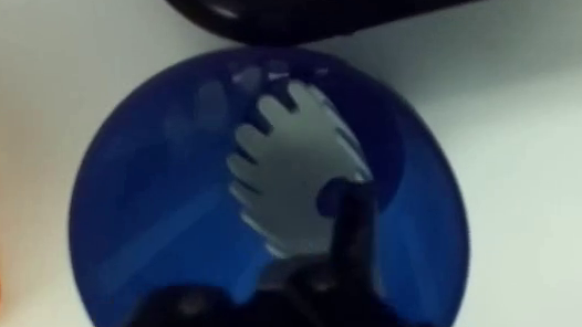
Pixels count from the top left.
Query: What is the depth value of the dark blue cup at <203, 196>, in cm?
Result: 20.8 centimetres.
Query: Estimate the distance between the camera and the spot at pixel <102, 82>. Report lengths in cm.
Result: 24.0 centimetres.
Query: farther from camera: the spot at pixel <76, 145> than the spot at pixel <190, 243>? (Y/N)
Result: Y.
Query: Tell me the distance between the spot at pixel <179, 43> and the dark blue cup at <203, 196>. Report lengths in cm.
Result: 5.1 centimetres.
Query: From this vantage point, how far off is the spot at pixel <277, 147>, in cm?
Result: 21.9 centimetres.
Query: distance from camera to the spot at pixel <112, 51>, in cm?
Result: 23.7 centimetres.
